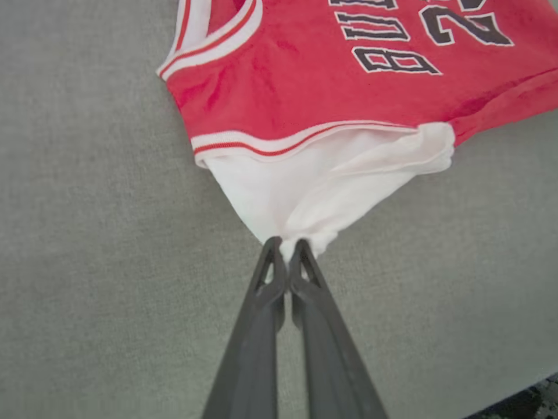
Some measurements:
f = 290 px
The spot at [399, 42] is at a depth of 8.4 inches.
The white sleeve at pixel [290, 192] is at a depth of 6.3 inches.
The spot at [236, 60] is at a depth of 7.4 inches.
The spot at [31, 241] is at a depth of 6.6 inches.
The spot at [253, 201] is at a depth of 6.2 inches.
